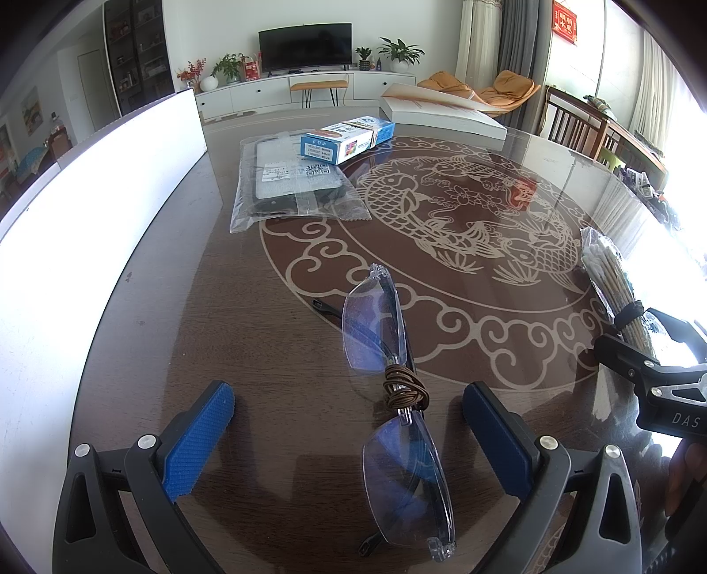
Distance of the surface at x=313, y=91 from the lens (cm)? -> 190.0
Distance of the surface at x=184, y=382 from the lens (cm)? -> 11.2
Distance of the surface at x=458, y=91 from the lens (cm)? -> 127.7
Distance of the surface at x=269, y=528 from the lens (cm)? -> 7.5
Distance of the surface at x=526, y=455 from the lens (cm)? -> 5.7
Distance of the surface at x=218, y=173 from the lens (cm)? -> 24.2
